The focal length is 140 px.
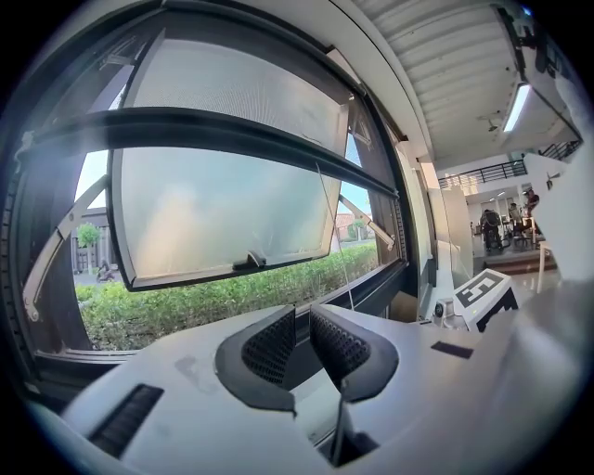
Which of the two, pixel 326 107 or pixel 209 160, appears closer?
pixel 209 160

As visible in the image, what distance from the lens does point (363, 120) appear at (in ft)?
1.54

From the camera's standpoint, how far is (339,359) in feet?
0.21

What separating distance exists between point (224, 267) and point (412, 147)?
3019mm

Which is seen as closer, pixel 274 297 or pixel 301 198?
pixel 301 198

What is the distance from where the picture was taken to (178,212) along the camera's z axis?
12.08 inches

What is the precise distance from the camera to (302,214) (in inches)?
22.56

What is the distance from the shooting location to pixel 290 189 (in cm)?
51.3

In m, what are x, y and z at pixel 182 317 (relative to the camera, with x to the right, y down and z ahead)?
(-0.912, 0.630, 0.807)

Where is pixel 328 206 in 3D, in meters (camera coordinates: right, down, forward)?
(0.131, -0.143, 0.642)

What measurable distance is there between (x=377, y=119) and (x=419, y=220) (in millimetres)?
1296

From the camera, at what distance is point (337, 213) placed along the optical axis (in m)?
0.64

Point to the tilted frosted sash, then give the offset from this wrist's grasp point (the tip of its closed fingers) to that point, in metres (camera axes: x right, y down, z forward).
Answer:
[224, 214], offset (-0.237, -0.120, 0.280)

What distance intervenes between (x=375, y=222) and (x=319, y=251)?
11.27 inches

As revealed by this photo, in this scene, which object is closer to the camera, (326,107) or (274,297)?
(326,107)

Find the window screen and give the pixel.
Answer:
(242, 84)

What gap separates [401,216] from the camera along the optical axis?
16.29 inches

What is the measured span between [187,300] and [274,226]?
989mm

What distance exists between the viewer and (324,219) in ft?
2.14
